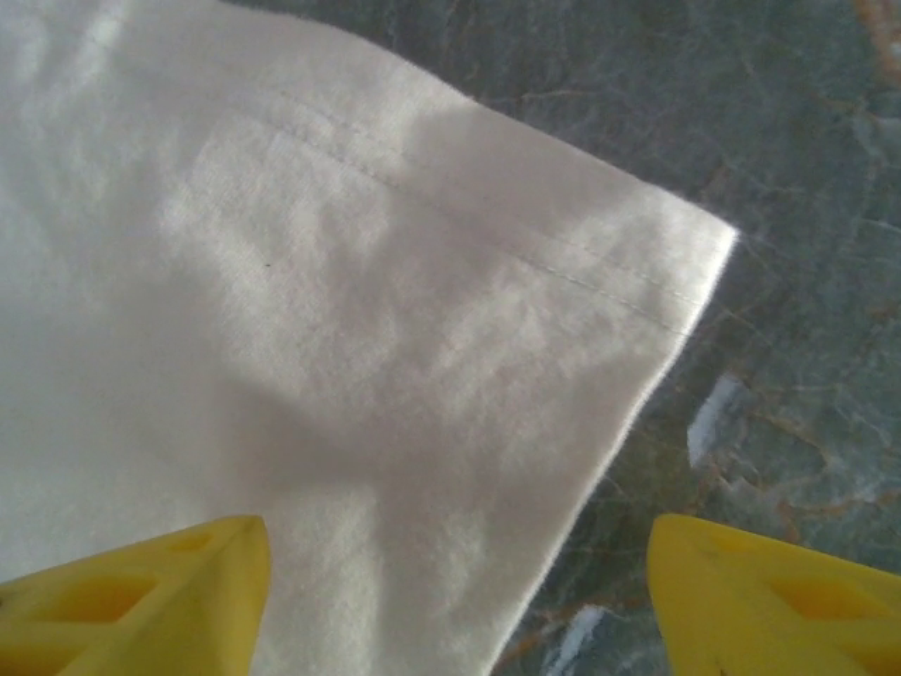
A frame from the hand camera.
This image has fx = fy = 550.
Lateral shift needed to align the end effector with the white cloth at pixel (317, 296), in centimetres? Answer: That's 2.8 centimetres to the left.
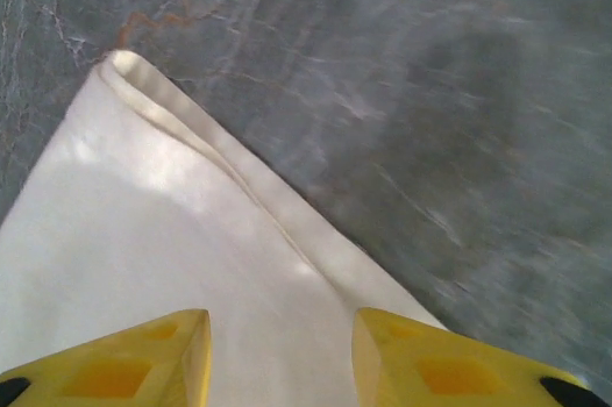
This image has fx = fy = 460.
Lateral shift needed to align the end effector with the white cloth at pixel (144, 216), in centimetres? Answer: That's 4.9 centimetres to the left.
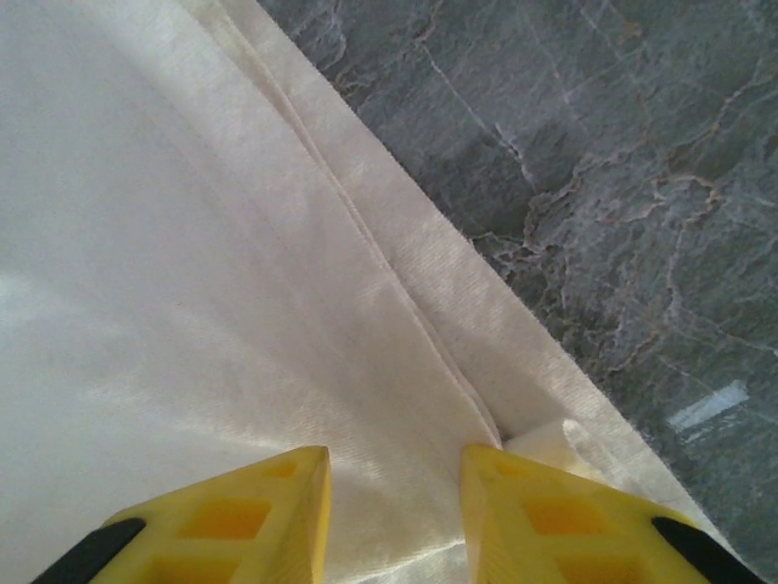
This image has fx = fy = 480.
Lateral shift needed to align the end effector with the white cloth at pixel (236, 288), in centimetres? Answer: That's 3.5 centimetres to the left.
